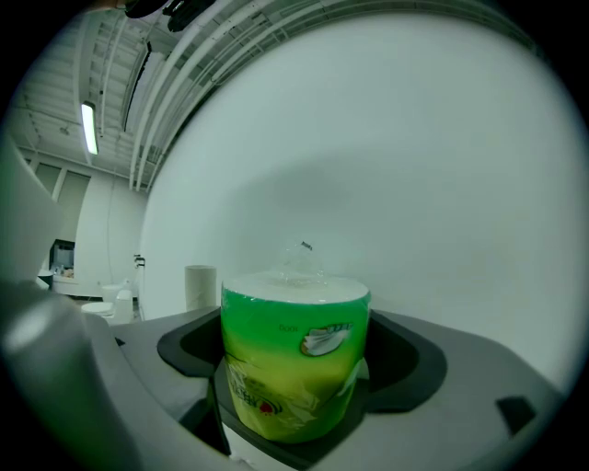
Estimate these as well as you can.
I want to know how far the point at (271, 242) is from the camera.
164 millimeters
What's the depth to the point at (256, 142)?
216 millimeters
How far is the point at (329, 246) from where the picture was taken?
129 millimeters
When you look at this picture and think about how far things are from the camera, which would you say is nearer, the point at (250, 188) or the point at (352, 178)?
the point at (352, 178)
